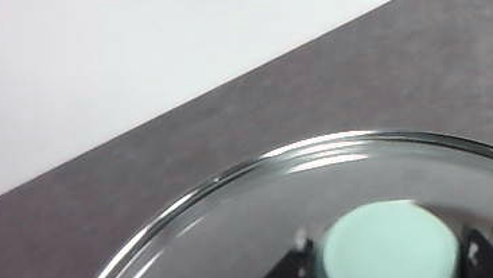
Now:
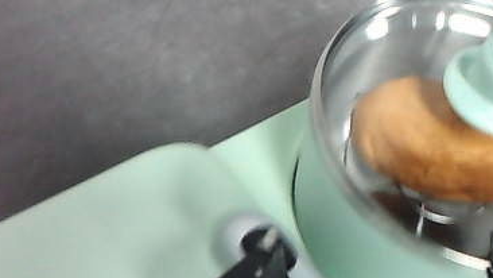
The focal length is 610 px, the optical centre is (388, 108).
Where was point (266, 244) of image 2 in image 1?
on the gripper
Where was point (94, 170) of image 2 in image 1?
out of view
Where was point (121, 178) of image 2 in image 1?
out of view
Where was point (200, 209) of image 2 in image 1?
out of view
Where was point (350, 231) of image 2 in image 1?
out of view
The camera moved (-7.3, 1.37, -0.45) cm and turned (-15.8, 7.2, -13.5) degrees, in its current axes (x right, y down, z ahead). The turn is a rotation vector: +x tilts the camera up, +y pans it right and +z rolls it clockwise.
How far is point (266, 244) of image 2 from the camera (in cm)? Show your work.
Match in image 1: it moves with the camera, so can't triangulate
Depth ~ 11.7 cm
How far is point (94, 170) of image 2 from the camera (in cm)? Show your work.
Match in image 1: out of view, so can't triangulate
Depth ~ 37.2 cm
